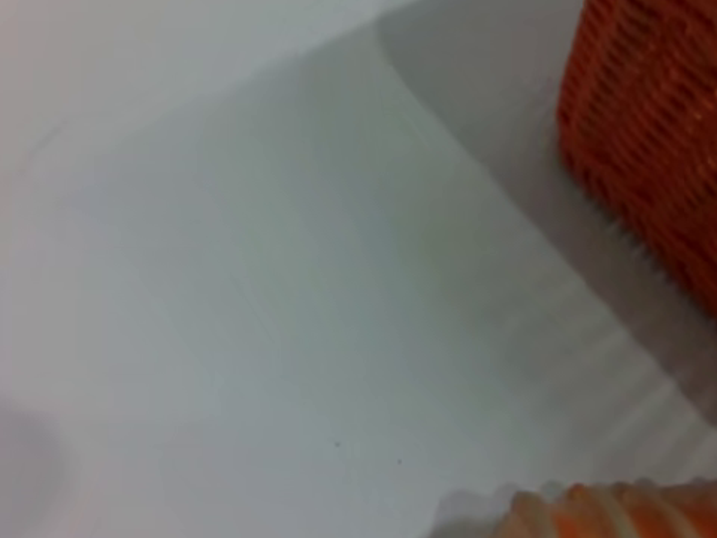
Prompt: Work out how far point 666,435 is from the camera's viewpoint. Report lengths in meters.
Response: Around 0.256 m.

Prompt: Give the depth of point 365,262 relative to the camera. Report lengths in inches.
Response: Around 9.9 in.

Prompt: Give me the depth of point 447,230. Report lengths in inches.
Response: Around 10.5 in.

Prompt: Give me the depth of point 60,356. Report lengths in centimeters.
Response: Around 20.9 cm.

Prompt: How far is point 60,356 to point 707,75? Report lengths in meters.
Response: Around 0.169 m.

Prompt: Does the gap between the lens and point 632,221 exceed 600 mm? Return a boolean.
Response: False

